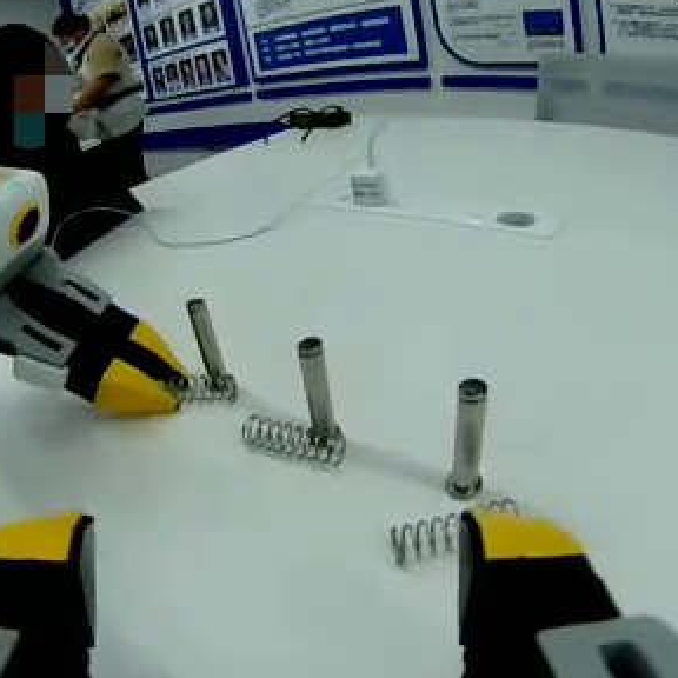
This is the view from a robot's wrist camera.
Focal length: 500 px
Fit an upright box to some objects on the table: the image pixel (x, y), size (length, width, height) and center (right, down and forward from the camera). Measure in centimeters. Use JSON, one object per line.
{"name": "metal pin", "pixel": [464, 479], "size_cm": [1.3, 0.8, 5.7], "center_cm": [5.3, 4.4, 19.7]}

